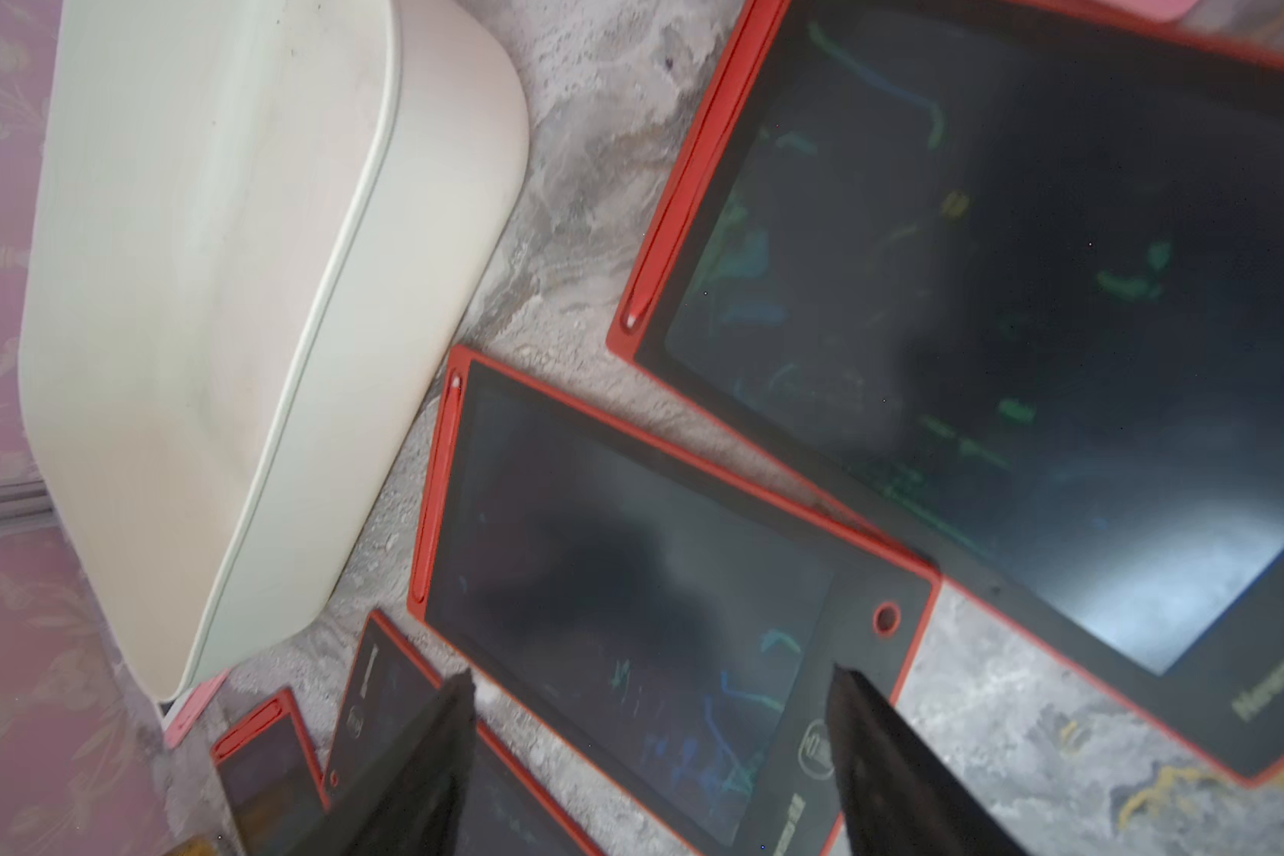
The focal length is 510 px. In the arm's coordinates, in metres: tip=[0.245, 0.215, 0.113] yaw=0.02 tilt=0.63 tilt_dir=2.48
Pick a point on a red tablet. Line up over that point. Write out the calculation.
Red tablet: pixel (518, 830)
Spot straight below the gripper: (790, 545)
Error right in the image ≈ -0.130 m
Error up in the image ≈ -0.158 m
Image right, in the arm's axes = (cos(yaw), sin(yaw)) = (cos(0.02), sin(0.02)) = (1.000, 0.020)
Image up, in the arm's axes = (-sin(yaw), cos(yaw)) = (-0.020, 1.000)
Move = error right * image right + error up * image up = -0.130 * (1.000, 0.020) + (-0.158) * (-0.020, 1.000) = (-0.127, -0.161) m
Goal = tip + move = (0.245, 0.215) + (-0.127, -0.161) = (0.118, 0.054) m
Length of the move = sqrt((-0.127)^2 + (-0.161)^2) = 0.205 m
Already lined up (within 0.02 m)? 0.205 >= 0.02, so no
